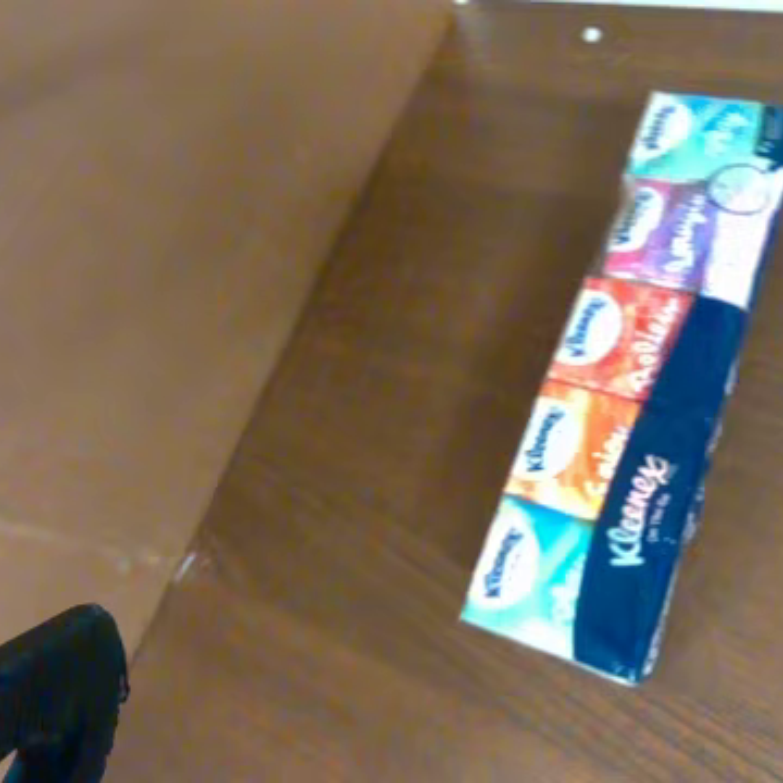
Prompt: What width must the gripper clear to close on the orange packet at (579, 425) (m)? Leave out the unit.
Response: 0.042

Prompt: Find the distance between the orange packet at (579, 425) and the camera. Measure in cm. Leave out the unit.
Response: 29.5

